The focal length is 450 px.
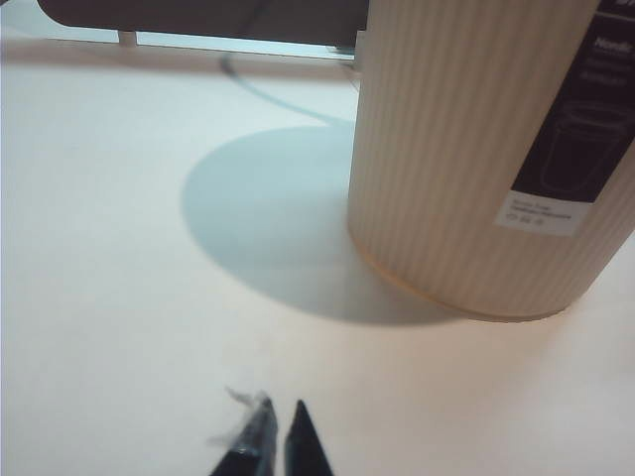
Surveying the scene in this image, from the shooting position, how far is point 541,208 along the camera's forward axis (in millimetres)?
236

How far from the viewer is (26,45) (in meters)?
0.583

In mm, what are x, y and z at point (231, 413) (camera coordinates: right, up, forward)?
(-46, -85, 221)

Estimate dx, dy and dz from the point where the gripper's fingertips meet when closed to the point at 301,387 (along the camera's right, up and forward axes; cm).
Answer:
(-0.4, -4.0, 14.2)

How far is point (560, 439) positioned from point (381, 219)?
16.0 cm

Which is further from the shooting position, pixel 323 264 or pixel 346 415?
pixel 323 264

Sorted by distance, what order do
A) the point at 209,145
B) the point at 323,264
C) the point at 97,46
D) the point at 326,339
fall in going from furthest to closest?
the point at 97,46, the point at 209,145, the point at 323,264, the point at 326,339

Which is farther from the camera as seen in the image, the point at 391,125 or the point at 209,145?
the point at 209,145

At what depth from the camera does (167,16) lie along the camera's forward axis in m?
0.617

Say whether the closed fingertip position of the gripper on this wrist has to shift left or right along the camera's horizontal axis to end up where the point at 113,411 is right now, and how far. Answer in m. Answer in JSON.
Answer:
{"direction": "left", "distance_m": 0.091}

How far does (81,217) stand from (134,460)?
19.2 centimetres

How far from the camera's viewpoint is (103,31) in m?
0.625

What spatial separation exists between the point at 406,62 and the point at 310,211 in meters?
0.154

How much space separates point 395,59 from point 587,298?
21.8 cm

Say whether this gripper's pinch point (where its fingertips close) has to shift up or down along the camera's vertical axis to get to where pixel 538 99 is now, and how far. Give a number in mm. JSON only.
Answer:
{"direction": "up", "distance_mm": 101}

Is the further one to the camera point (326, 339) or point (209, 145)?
point (209, 145)

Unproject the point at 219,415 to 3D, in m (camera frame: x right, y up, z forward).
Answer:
(-0.051, -0.085, 0.219)

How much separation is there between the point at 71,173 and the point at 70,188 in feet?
0.078

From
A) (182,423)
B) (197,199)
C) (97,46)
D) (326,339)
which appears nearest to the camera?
(182,423)

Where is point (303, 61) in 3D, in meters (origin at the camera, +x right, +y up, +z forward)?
(-0.034, 0.265, 0.675)

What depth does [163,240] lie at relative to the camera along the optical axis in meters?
0.316

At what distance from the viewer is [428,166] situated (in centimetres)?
25.6

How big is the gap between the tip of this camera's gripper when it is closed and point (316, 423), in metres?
0.138

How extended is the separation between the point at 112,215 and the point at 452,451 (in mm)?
273

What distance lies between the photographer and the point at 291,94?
56.6 centimetres

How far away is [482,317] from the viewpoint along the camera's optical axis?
0.295 metres

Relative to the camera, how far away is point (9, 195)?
334 mm
